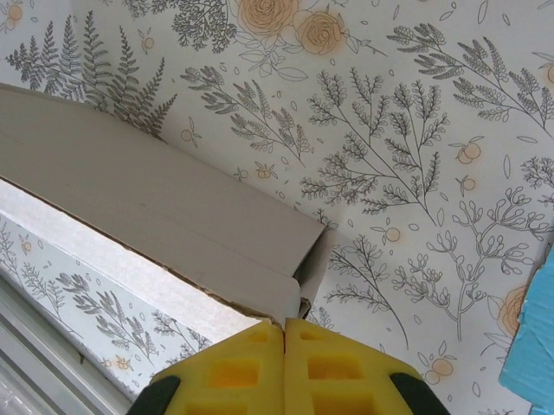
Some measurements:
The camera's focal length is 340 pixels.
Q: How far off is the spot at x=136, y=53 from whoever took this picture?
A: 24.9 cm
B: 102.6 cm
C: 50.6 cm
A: A: 24.9 cm
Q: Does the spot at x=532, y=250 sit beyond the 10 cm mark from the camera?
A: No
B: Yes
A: B: Yes
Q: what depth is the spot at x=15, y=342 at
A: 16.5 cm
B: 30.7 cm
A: B: 30.7 cm
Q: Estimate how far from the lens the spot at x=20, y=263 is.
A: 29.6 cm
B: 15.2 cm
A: A: 29.6 cm
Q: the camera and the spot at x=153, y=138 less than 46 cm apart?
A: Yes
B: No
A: A: Yes
